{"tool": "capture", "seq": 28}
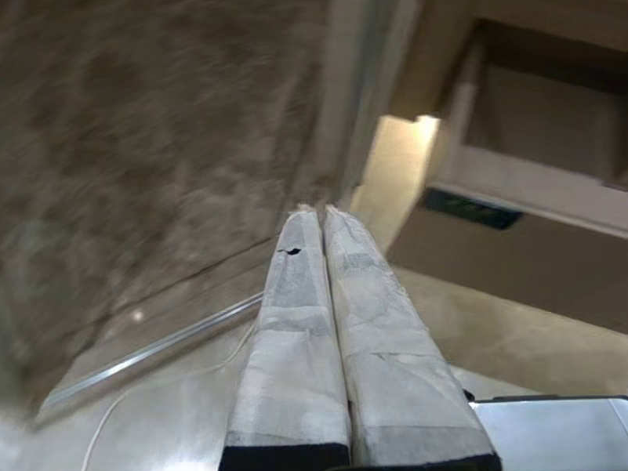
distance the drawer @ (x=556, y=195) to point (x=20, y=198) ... 96.8cm
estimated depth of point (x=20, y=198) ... 97.1cm
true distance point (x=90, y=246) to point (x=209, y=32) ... 54.1cm
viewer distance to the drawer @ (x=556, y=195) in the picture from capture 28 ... 76.6cm
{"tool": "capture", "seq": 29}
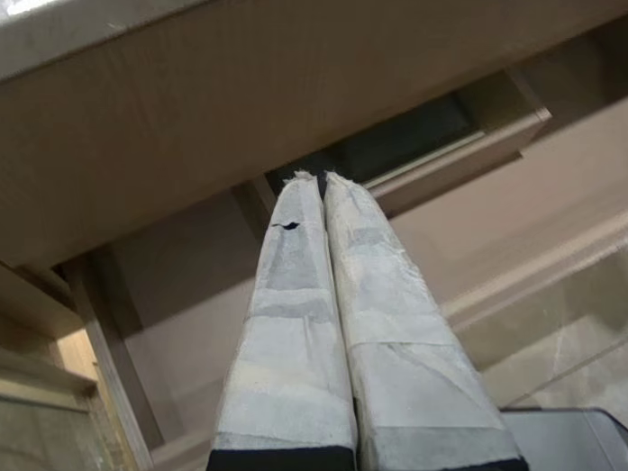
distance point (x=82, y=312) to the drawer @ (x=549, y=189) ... 71.8cm
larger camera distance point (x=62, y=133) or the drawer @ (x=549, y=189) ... the drawer @ (x=549, y=189)
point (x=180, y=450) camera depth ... 63.2cm
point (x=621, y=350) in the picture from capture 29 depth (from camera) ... 112.5cm
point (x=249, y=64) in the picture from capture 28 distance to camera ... 103.3cm
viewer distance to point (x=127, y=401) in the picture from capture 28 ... 83.1cm
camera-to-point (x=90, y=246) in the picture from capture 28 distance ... 93.9cm
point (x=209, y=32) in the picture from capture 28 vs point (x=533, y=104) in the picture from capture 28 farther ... point (x=209, y=32) in the picture from capture 28
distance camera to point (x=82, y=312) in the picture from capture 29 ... 69.1cm
